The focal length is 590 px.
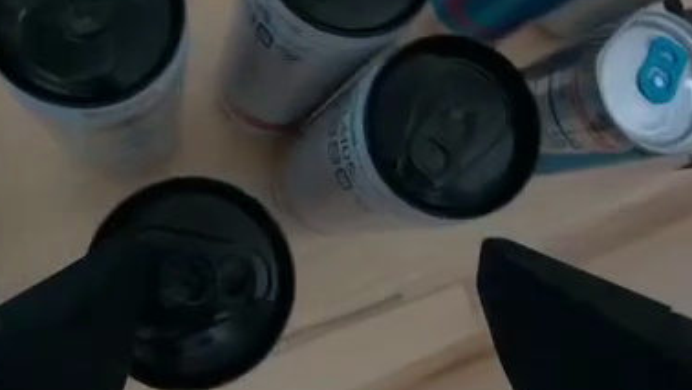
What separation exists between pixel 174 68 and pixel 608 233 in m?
0.478

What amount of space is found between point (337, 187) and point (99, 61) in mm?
86

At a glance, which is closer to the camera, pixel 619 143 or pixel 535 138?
pixel 535 138

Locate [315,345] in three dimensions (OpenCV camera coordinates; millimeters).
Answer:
(-24, 115, 462)

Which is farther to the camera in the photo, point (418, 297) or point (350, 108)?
point (418, 297)

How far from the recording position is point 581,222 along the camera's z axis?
1.764 ft

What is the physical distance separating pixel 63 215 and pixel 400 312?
28.3cm

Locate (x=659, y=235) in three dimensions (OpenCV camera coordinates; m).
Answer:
(0.273, 0.034, 0.559)

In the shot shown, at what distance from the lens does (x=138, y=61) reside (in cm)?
15.2

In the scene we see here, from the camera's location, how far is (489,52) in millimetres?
182

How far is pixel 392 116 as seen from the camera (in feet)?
0.565

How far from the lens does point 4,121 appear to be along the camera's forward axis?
10.93 inches

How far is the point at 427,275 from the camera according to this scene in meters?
0.493

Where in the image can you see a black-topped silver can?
(191, 284)

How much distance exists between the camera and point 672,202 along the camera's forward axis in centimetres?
56.7

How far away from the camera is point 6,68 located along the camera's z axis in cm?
14.1

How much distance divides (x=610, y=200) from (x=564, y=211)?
46 millimetres

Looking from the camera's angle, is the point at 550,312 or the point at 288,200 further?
the point at 288,200
